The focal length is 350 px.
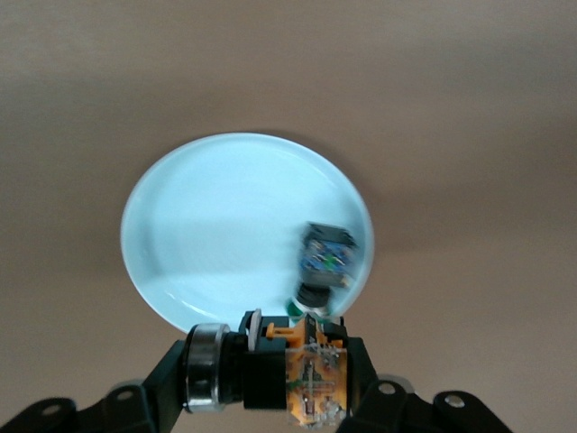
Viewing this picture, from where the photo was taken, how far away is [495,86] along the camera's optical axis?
23.4 cm

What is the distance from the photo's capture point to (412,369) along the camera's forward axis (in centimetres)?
34.9

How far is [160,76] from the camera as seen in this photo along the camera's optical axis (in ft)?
0.730

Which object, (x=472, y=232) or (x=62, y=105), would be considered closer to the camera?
(x=62, y=105)

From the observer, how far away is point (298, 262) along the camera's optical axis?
26.5cm

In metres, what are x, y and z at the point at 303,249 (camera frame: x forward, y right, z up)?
(0.263, 0.009, -0.022)

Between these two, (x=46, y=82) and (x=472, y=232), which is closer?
(x=46, y=82)

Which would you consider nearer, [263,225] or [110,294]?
[263,225]

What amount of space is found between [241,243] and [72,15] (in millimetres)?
180

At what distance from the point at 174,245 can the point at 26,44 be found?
157 millimetres

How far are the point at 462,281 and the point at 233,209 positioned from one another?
0.207 m

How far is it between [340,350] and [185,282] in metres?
0.188

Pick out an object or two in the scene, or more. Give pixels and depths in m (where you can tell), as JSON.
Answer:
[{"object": "light blue plate", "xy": [180, 225], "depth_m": 0.265}, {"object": "orange switch", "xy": [303, 372], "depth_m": 0.131}, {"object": "green ring", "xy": [311, 303]}]

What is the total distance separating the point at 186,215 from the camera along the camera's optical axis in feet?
0.858

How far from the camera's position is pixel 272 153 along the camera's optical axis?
0.244 meters

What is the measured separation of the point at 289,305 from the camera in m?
0.287

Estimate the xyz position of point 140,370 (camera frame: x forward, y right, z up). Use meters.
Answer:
(0.332, -0.145, -0.144)

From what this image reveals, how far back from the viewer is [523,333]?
336 millimetres
